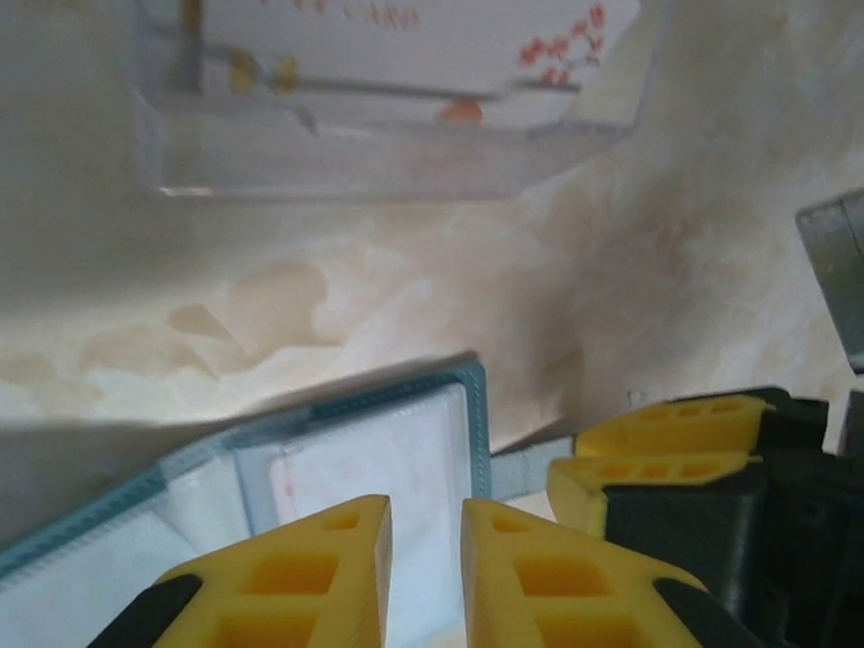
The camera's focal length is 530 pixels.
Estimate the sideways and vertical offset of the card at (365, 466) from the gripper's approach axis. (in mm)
18 mm to the left, then 31 mm down
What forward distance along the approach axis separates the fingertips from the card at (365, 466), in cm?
~5.0 cm
